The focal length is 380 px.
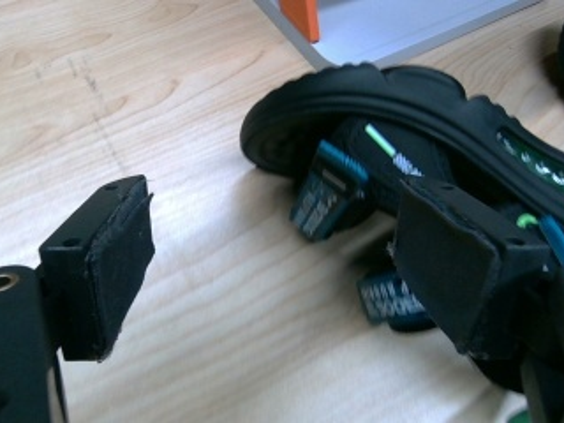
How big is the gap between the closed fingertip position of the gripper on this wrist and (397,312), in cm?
7.5

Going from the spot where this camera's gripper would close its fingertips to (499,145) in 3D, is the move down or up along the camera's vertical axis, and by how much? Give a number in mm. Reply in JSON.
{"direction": "up", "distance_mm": 19}

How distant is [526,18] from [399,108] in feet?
0.86

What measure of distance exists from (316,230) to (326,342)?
0.171 feet

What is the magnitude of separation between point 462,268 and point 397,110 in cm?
7.7

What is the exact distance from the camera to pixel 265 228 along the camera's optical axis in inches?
7.83

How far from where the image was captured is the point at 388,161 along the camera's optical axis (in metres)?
0.14

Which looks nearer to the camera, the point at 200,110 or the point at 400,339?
the point at 400,339

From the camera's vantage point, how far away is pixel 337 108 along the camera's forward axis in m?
0.14

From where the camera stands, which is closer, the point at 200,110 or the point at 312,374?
the point at 312,374

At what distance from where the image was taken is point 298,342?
175 mm

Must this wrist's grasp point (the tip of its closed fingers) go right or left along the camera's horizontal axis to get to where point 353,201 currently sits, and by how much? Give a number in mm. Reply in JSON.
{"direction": "right", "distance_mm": 31}

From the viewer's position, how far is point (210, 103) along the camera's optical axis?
0.762 ft

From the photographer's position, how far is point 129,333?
164mm

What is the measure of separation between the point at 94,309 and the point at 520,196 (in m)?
0.14

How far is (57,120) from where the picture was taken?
0.685 ft

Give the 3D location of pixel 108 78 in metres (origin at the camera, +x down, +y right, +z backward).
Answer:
(-0.083, -0.108, -0.228)

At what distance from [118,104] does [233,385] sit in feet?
0.55

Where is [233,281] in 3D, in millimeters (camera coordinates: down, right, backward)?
(34, -24, -183)

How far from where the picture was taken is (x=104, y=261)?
7.5 centimetres

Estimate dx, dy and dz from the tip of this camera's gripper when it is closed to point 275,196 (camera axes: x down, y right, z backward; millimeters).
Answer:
(-4, 1, -101)

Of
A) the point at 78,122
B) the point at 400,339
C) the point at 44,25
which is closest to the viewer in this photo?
the point at 400,339

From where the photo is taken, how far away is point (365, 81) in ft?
0.47

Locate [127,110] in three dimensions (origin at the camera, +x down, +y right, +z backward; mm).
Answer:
(-60, -92, -220)

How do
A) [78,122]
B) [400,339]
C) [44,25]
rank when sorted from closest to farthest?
[400,339]
[78,122]
[44,25]

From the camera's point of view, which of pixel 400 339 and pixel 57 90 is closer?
pixel 400 339

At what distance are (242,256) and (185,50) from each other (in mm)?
149
